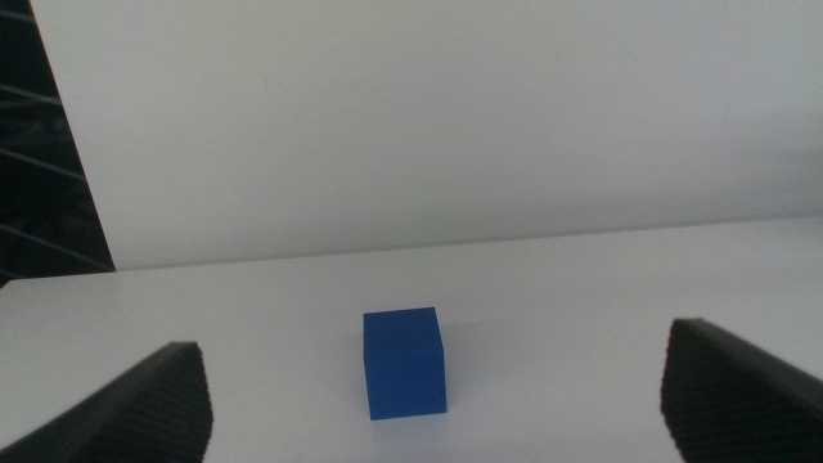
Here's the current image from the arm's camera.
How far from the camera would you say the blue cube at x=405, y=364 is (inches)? 14.0in
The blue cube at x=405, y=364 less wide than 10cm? yes
